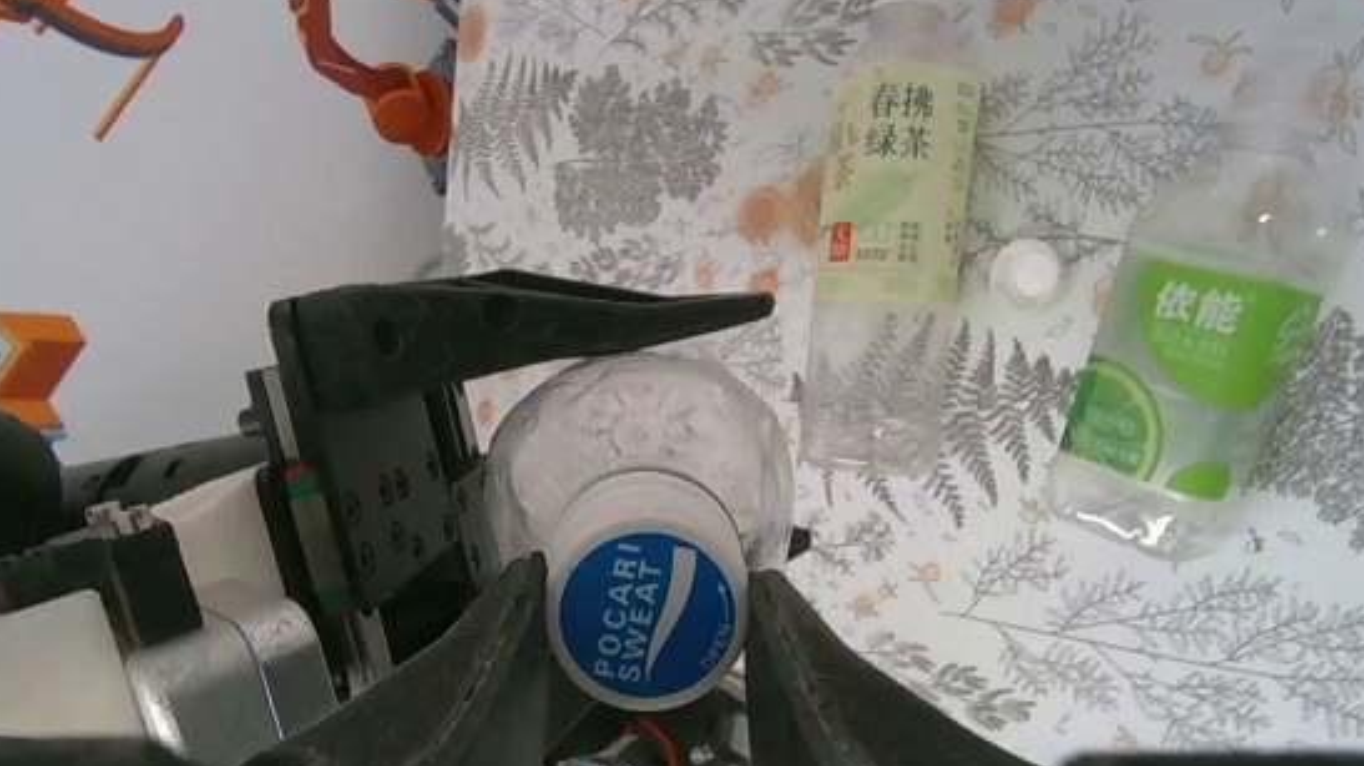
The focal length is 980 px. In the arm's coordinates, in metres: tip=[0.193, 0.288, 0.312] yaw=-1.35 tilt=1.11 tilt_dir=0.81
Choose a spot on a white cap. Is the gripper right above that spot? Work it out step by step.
White cap: pixel (644, 550)
Where the gripper would land: (1283, 497)
Error right in the image ≈ 0.011 m (measured in the arm's xy plane; from this camera angle, the point appears left of the landing spot)
Error up in the image ≈ 0.007 m (measured in the arm's xy plane; from this camera angle, the point appears below the landing spot)
Image right, in the arm's axes = (cos(yaw), sin(yaw)) = (cos(-1.35), sin(-1.35)) = (0.219, -0.976)
Image up, in the arm's axes = (-sin(yaw), cos(yaw)) = (0.976, 0.219)
Move = error right × image right + error up × image up = 0.011 × (0.219, -0.976) + 0.007 × (0.976, 0.219) = (0.009, -0.009) m
Target = tip + move = (0.193, 0.288) + (0.009, -0.009) = (0.202, 0.279) m
Length of the move = √(0.009² + (-0.009)²) = 0.013 m
Lined up (within 0.02 m)? 0.013 < 0.02, so yes
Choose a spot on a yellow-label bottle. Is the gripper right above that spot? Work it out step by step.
Yellow-label bottle: pixel (898, 160)
Where the gripper would land: (1283, 497)
Error right in the image ≈ -0.125 m
Error up in the image ≈ 0.134 m
Image right, in the arm's axes = (cos(yaw), sin(yaw)) = (cos(-1.35), sin(-1.35)) = (0.219, -0.976)
Image up, in the arm's axes = (-sin(yaw), cos(yaw)) = (0.976, 0.219)
Move = error right × image right + error up × image up = -0.125 × (0.219, -0.976) + 0.134 × (0.976, 0.219) = (0.103, 0.151) m
Target = tip + move = (0.193, 0.288) + (0.103, 0.151) = (0.296, 0.439) m
Length of the move = √(0.103² + 0.151²) = 0.183 m
Lined up (within 0.02 m)? 0.183 ≥ 0.02, so no
